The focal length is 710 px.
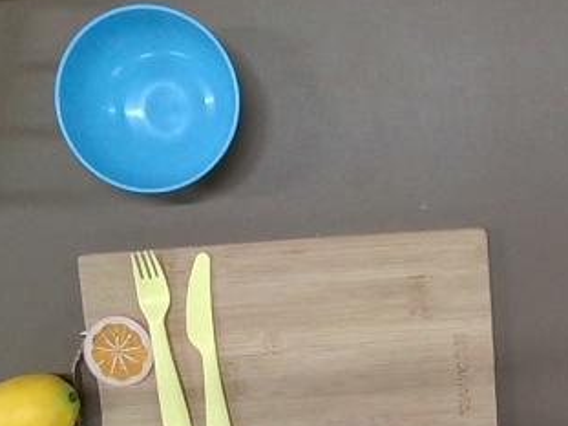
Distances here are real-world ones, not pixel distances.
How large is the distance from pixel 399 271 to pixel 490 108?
0.489 feet

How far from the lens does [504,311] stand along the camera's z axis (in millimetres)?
557

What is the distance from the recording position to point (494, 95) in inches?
21.88

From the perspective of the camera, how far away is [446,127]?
1.846 feet

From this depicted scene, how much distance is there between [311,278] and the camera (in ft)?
1.868

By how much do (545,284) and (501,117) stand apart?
139 mm

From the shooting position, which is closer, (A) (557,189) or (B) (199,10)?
(A) (557,189)

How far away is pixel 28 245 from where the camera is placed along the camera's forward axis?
622 mm

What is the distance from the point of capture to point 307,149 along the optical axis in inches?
22.91

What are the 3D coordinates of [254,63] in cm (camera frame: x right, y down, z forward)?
(-2.1, -11.8, 58.8)

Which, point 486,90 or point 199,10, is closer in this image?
point 486,90

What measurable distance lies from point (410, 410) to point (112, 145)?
0.312m

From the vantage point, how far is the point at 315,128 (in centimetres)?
58.1

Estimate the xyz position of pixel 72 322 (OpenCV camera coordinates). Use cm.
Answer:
(-17.3, 9.2, 61.7)

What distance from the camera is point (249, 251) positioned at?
1.895 ft

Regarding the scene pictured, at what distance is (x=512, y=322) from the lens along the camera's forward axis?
556mm

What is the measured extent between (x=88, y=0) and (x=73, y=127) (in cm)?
11.3

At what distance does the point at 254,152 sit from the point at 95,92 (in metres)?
0.125

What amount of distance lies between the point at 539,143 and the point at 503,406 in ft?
0.717

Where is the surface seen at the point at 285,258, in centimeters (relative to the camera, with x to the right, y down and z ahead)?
(0.2, 3.7, 57.3)
